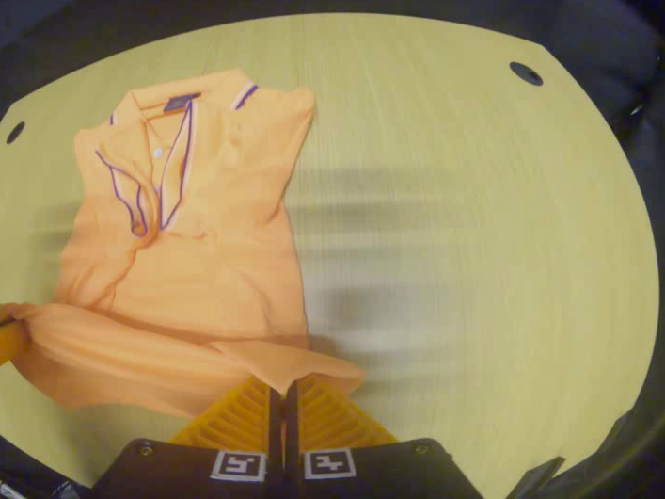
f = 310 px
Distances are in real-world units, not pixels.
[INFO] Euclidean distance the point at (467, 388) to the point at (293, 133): 10.4 in
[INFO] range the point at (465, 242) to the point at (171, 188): 9.3 in
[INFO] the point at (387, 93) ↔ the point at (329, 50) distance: 4.4 in
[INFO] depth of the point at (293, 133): 9.3 in
